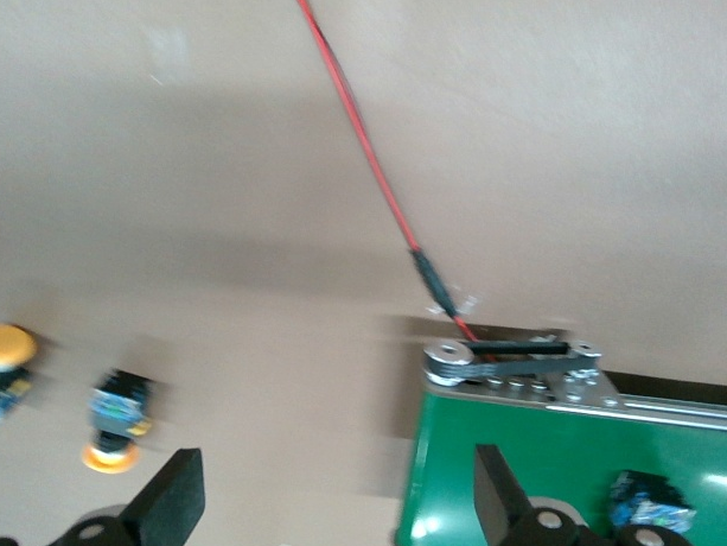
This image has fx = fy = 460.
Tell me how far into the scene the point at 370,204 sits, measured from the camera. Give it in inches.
12.4 inches.
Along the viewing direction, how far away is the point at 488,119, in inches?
11.4 inches.
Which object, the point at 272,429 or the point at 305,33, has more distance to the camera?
The point at 272,429.
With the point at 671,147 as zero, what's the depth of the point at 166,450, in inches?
4.7 inches.
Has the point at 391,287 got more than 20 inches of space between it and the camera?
No.
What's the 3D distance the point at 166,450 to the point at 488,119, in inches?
15.0 inches.
